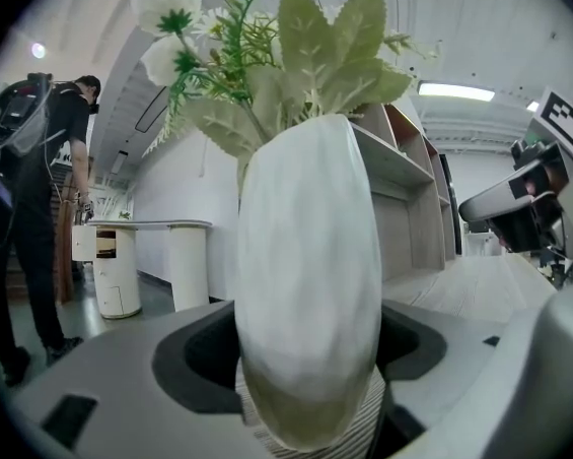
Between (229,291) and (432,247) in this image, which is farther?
(229,291)

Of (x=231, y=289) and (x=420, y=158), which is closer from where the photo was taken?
(x=420, y=158)

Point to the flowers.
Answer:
(259, 60)

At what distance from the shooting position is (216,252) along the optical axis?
1278mm

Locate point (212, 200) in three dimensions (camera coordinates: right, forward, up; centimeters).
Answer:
(-68.9, 135.2, 26.5)

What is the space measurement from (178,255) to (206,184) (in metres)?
0.753

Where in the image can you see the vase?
[308,272]

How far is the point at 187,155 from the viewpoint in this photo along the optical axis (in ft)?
5.587

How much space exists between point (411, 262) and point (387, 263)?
186 millimetres

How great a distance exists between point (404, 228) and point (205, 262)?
1.350m

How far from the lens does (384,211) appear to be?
43.8 cm

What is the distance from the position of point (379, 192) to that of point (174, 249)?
4.304 feet

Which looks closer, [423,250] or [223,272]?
[423,250]

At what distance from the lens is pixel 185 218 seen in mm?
1560

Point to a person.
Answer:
(36, 203)

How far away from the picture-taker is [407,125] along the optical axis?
40.2cm

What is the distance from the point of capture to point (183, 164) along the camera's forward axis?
1725 millimetres

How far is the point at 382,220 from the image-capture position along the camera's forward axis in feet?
1.406

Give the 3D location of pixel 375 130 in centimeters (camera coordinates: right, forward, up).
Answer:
(23.4, 32.5, 26.7)

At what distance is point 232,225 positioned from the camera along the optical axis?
1.208 metres
